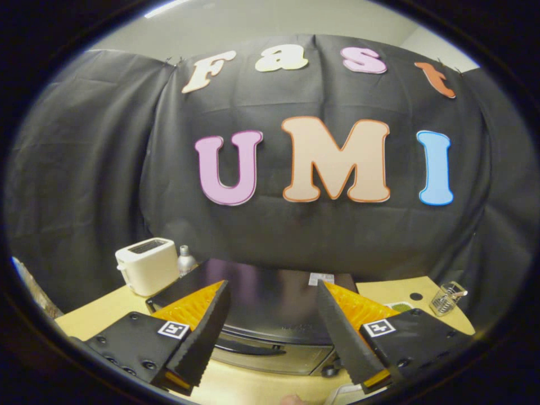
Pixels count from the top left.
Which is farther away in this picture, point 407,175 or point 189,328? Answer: point 407,175
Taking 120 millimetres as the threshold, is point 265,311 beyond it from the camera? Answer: yes
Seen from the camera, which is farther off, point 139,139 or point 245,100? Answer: point 139,139
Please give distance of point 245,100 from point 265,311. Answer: ~760 millimetres
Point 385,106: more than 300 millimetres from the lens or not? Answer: yes
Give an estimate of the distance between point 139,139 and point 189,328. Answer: ~1031 millimetres
